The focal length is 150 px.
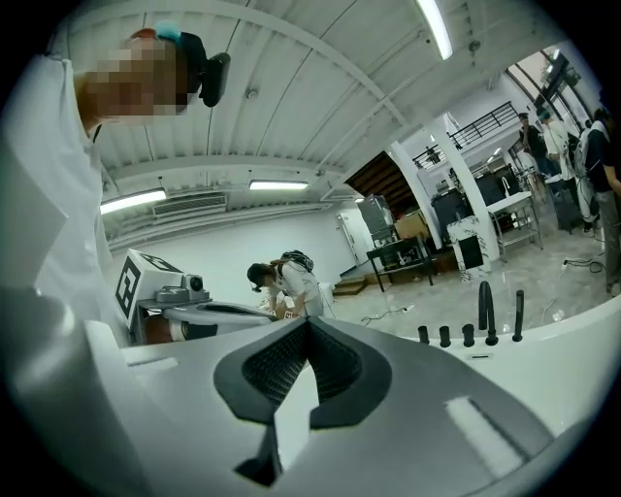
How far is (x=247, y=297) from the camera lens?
280.4 cm

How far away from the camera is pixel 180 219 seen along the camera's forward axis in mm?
2093

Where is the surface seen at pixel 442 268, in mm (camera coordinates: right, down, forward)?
(2328, 394, 2038)

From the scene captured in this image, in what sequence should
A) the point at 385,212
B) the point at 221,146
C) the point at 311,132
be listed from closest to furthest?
1. the point at 221,146
2. the point at 311,132
3. the point at 385,212

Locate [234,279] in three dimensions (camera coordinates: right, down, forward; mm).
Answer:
(-1558, 679, 2767)

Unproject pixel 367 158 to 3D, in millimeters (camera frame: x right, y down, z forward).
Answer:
(1166, -1792, 2634)

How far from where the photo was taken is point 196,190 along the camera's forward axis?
1.933m

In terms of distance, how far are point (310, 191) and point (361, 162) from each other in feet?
5.033

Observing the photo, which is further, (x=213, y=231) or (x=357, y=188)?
(x=357, y=188)

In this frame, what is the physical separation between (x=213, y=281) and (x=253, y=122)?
2734mm

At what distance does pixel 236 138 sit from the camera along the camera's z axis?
4.920 feet

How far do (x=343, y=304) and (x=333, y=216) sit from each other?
300.1 cm

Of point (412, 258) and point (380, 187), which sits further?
point (380, 187)

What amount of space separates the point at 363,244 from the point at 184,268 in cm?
529.3

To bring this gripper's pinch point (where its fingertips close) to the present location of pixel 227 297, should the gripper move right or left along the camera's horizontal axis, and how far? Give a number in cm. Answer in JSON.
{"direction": "left", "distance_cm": 162.8}

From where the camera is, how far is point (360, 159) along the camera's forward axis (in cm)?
269.7

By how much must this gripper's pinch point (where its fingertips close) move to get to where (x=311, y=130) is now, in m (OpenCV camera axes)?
(0.030, -1.762, 1.731)

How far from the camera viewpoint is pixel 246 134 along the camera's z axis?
151.7 centimetres

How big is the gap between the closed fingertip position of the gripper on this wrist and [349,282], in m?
3.848

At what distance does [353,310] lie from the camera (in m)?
2.467

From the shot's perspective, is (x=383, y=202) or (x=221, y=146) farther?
(x=383, y=202)

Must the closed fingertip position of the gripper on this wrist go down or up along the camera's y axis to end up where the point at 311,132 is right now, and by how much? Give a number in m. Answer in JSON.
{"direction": "up", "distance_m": 1.758}

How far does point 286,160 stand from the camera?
87.98 inches

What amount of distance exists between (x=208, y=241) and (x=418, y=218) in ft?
13.426

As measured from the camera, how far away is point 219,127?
1245 millimetres

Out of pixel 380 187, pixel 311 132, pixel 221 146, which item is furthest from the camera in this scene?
pixel 380 187

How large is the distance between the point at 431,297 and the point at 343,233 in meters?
3.596
